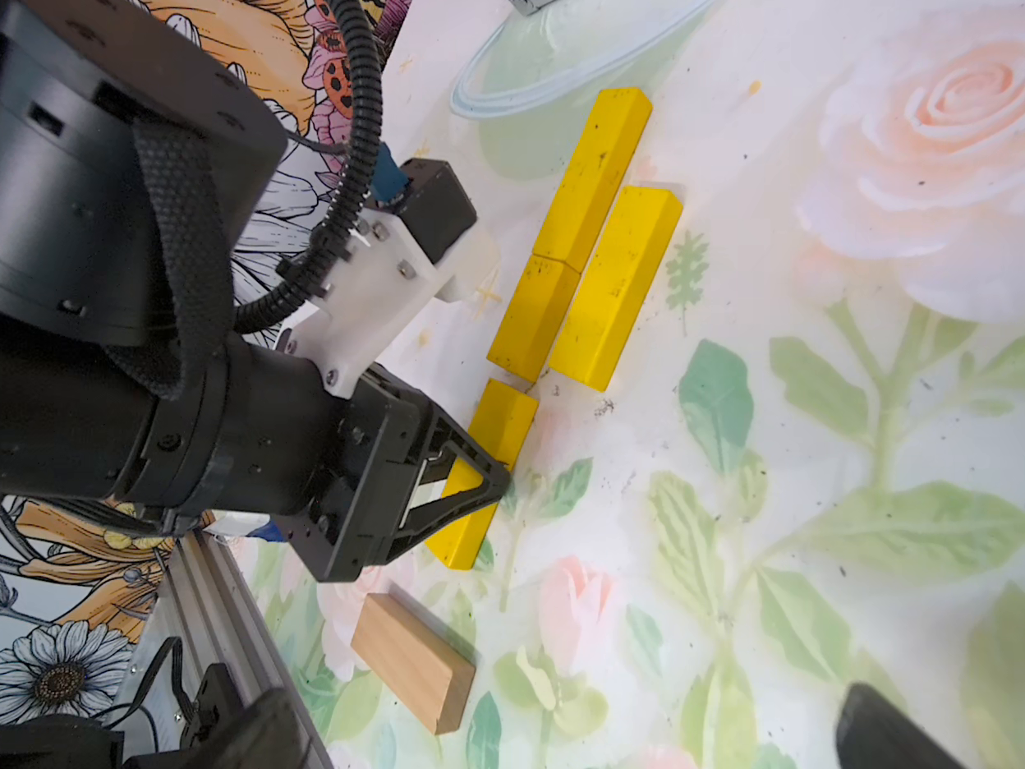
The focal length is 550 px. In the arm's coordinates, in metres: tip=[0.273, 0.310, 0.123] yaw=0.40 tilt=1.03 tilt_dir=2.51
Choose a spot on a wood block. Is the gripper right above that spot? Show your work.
Wood block: at (412, 659)
Going straight down, the gripper lands at: (806, 667)
Error right in the image ~ -0.192 m
Error up in the image ~ -0.006 m
Image right, in the arm's axes = (cos(yaw), sin(yaw)) = (cos(0.40), sin(0.40)) = (0.921, 0.389)
Image up, in the arm's axes = (-sin(yaw), cos(yaw)) = (-0.389, 0.921)
Move = error right * image right + error up * image up = -0.192 * (0.921, 0.389) + (-0.006) * (-0.389, 0.921) = (-0.174, -0.080) m
Goal = tip + move = (0.273, 0.310) + (-0.174, -0.080) = (0.099, 0.230) m
Distance to move = sqrt((-0.174)**2 + (-0.080)**2) = 0.192 m
Lined up (within 0.02 m)? 0.192 >= 0.02, so no
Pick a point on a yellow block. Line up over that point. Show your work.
Yellow block: at (637, 234)
Going straight down, the gripper lands at: (806, 667)
Error right in the image ~ -0.046 m
Error up in the image ~ 0.168 m
Image right, in the arm's axes = (cos(yaw), sin(yaw)) = (cos(0.40), sin(0.40)) = (0.921, 0.389)
Image up, in the arm's axes = (-sin(yaw), cos(yaw)) = (-0.389, 0.921)
Move = error right * image right + error up * image up = -0.046 * (0.921, 0.389) + 0.168 * (-0.389, 0.921) = (-0.108, 0.137) m
Goal = tip + move = (0.273, 0.310) + (-0.108, 0.137) = (0.165, 0.447) m
Distance to move = sqrt((-0.108)**2 + 0.137**2) = 0.174 m
Already lined up (within 0.02 m)? 0.174 >= 0.02, so no
